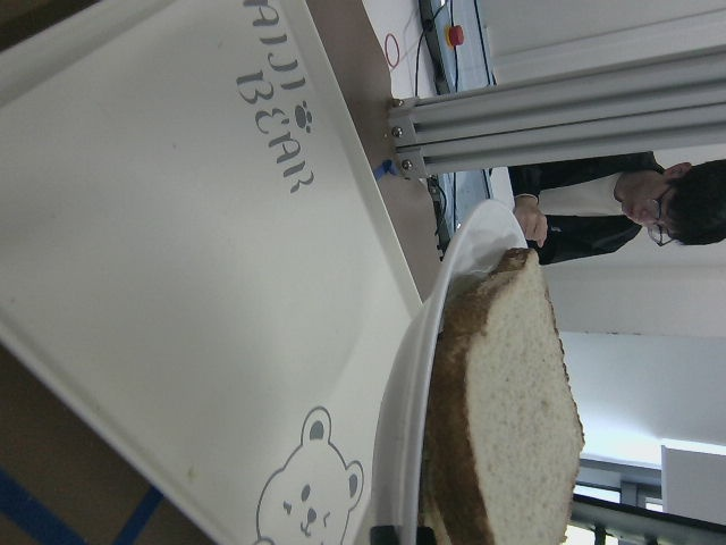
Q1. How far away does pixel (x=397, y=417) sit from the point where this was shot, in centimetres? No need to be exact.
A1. 17cm

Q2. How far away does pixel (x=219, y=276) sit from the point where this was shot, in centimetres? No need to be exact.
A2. 29cm

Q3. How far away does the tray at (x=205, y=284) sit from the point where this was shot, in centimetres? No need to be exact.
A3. 28cm

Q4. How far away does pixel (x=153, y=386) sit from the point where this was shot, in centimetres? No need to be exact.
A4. 25cm

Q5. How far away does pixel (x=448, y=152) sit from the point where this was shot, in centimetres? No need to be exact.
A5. 46cm

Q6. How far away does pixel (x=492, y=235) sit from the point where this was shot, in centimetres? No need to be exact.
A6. 24cm

